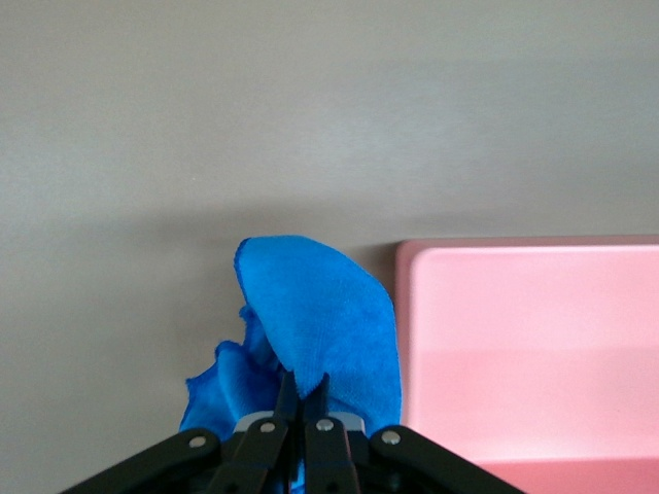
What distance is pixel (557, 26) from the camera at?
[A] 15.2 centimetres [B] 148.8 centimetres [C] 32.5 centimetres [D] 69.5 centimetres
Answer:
C
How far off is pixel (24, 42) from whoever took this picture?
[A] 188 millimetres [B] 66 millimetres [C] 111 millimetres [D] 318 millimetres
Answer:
D
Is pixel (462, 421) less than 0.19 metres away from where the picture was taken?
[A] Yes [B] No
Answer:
B
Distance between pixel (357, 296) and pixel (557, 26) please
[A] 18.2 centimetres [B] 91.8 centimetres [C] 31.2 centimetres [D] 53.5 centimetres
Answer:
C
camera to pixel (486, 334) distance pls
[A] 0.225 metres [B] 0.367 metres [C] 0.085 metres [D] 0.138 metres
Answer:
B
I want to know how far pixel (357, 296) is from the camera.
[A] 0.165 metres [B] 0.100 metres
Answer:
A
